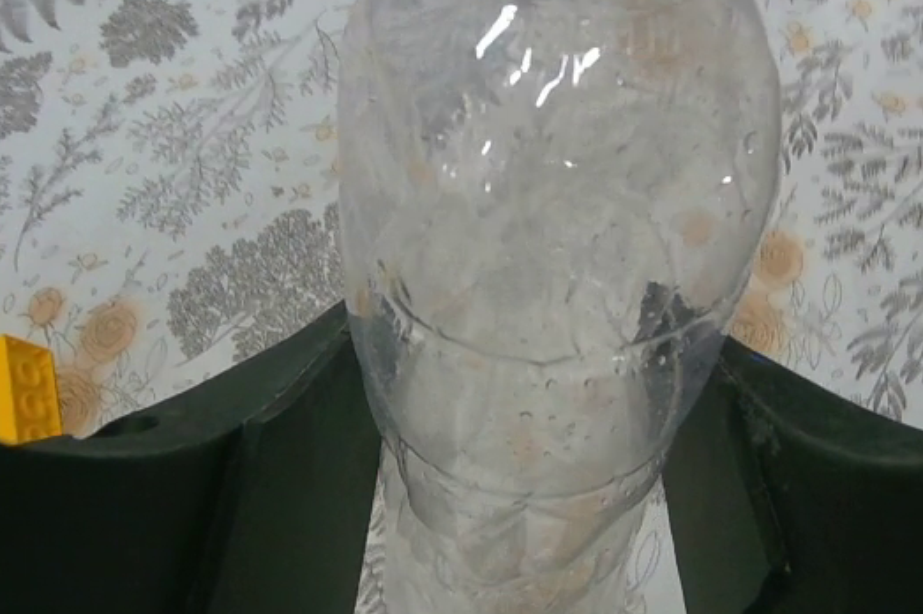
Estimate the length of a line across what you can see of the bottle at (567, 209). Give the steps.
Actual size: about 22.3 cm
Edges: (341, 209), (768, 209)
Apparent size = 768 - 341 = 427 px
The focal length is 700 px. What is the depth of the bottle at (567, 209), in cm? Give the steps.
Distance from the camera = focal length * actual size / apparent size = 700 * 22.3 / 427 = 36.6 cm
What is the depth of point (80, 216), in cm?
37.0
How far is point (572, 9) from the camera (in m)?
0.416
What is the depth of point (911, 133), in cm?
37.2
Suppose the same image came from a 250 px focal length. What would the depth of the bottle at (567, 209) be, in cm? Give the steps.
Distance from the camera = focal length * actual size / apparent size = 250 * 22.3 / 427 = 13.1 cm
